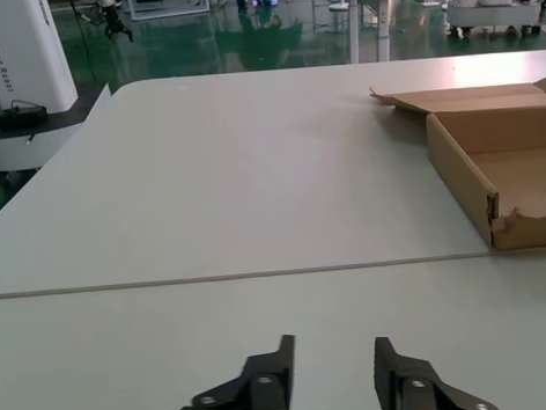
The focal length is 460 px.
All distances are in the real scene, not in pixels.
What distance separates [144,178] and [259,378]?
41.5 centimetres

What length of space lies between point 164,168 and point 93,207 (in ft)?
0.313

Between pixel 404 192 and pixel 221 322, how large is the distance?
0.725 ft

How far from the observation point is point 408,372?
137 millimetres

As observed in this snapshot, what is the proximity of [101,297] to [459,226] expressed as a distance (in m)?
0.296

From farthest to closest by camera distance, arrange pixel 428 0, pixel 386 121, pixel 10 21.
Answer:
pixel 428 0, pixel 10 21, pixel 386 121

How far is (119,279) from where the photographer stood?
374 mm

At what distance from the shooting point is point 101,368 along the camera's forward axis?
301 mm

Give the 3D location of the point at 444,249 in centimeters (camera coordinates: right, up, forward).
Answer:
(13.8, -3.6, 35.8)

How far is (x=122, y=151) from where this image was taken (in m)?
0.586

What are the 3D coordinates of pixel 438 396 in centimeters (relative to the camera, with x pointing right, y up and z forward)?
(4.8, -5.5, 12.9)

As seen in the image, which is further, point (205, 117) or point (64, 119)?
point (64, 119)

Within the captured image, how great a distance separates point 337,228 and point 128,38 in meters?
4.357

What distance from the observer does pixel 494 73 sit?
72.3cm

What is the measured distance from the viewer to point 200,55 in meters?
3.662

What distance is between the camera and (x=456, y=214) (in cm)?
39.5

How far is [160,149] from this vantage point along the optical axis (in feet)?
1.890

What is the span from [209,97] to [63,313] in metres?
0.462

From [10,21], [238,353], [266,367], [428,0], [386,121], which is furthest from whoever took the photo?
[428,0]

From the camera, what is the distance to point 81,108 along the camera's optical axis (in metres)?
2.048

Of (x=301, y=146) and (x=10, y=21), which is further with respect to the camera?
(x=10, y=21)

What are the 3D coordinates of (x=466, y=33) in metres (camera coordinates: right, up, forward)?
(1.634, 1.450, 3.633)

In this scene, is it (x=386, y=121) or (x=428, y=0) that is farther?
(x=428, y=0)
